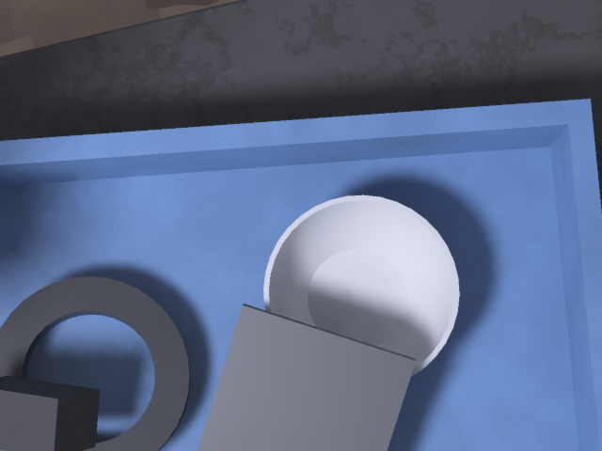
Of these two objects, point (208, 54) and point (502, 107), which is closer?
point (502, 107)

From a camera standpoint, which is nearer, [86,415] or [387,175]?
[86,415]

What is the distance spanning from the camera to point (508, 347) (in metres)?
1.227

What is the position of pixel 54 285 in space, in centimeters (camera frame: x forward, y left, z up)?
(120.1, 14.2, -3.4)

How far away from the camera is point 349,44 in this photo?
125.2 cm

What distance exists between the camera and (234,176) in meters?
1.236

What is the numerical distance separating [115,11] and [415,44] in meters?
0.898

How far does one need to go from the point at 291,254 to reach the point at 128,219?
10.1 cm

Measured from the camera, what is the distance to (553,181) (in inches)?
48.85

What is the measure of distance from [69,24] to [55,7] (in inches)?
0.92

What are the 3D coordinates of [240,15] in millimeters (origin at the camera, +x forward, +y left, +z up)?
(1253, 36, 126)

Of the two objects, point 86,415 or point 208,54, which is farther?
point 208,54

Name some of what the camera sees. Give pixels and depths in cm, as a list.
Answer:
- bowl (367, 276): 122.6 cm

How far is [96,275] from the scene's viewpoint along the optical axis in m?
1.226

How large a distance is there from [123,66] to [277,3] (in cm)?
9.9

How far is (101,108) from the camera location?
124.3 centimetres

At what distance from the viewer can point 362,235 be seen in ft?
4.012

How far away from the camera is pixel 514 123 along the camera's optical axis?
117.2cm
